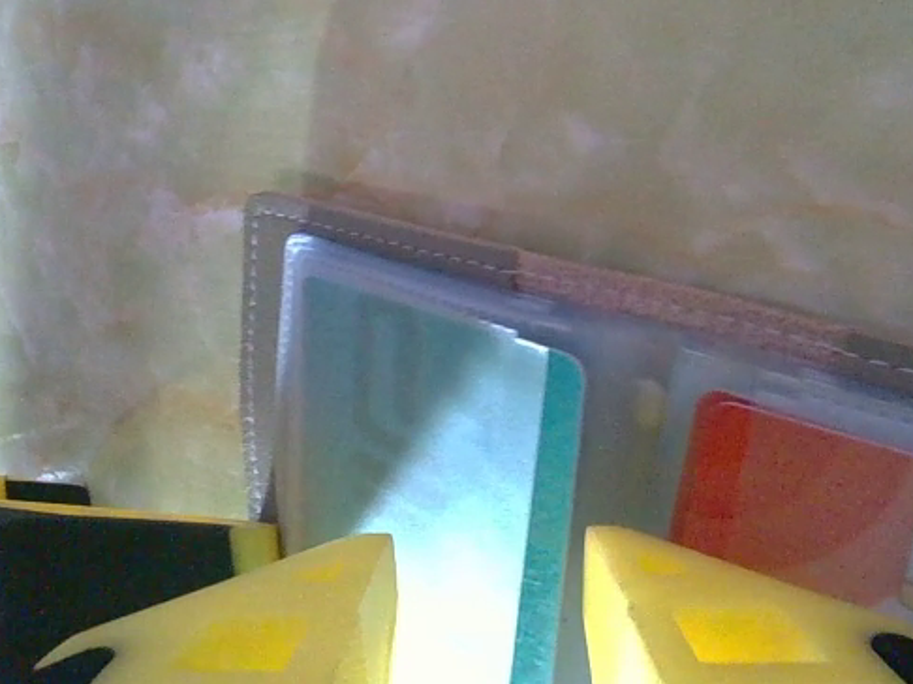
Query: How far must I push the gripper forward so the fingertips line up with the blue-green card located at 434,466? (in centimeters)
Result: 2.4 centimeters
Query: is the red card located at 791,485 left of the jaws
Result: no
